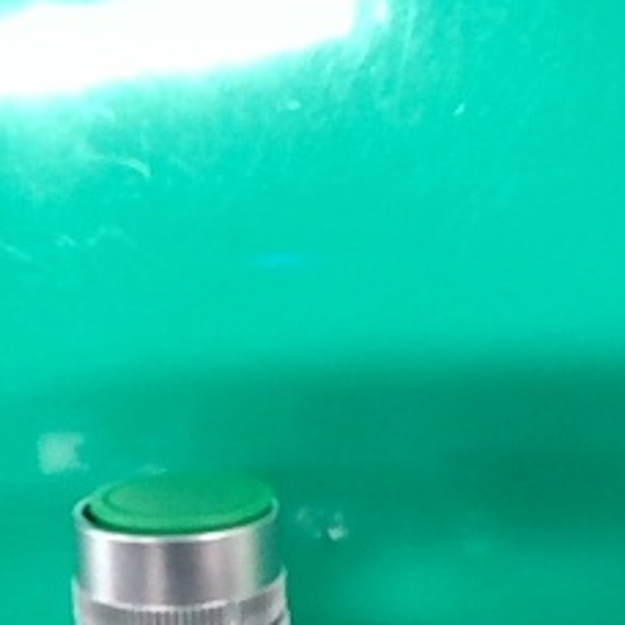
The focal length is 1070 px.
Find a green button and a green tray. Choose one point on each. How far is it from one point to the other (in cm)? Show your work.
Green button: at (165, 503), depth ≈ 14.3 cm
Green tray: at (549, 132), depth ≈ 17.4 cm
Gap across the image ≈ 8.3 cm
Depth gap = 17.4 − 14.3 = 3.1 cm
Distance = √(gap across the image² + depth gap²) = √(8.3² + 3.1²) = 8.9 cm
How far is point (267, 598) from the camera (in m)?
0.139
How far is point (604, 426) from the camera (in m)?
0.180
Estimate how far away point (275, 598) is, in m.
0.141
